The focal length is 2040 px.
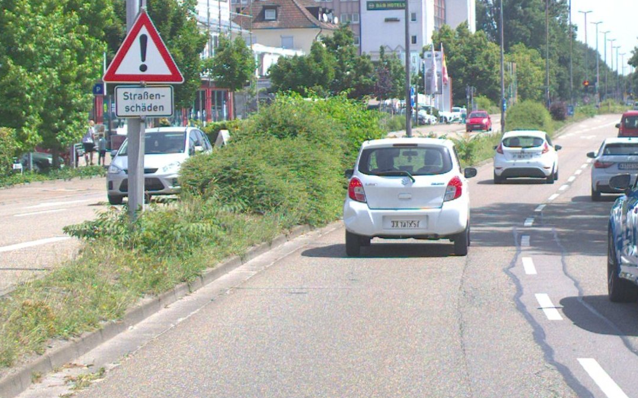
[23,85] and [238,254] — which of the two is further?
[23,85]

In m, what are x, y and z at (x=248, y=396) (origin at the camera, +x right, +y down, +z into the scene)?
(-0.42, 1.18, 12.22)

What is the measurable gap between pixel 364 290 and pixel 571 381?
7.75 metres

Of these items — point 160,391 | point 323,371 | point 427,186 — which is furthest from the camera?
point 427,186

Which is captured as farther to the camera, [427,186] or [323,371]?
[427,186]

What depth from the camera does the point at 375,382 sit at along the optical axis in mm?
12904

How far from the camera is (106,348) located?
14511mm

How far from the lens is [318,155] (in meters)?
33.6

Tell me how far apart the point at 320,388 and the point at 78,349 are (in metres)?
2.02

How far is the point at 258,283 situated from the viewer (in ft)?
71.3

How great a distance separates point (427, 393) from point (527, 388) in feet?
2.24

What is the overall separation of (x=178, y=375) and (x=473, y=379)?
1.90m

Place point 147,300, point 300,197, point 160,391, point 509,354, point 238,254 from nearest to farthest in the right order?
point 160,391, point 509,354, point 147,300, point 238,254, point 300,197

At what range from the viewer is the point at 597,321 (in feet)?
56.5

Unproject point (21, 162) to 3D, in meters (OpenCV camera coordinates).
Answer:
(-8.36, -1.01, 57.28)

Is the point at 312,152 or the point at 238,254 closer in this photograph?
the point at 238,254

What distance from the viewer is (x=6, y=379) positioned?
465 inches

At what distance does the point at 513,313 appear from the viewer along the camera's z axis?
58.7ft

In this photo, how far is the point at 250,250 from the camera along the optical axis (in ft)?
80.1

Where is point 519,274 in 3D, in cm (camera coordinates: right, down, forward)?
(226, 85, 2293)

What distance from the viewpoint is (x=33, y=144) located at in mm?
58201

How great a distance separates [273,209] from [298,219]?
66 centimetres

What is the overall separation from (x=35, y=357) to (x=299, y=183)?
19.0 meters
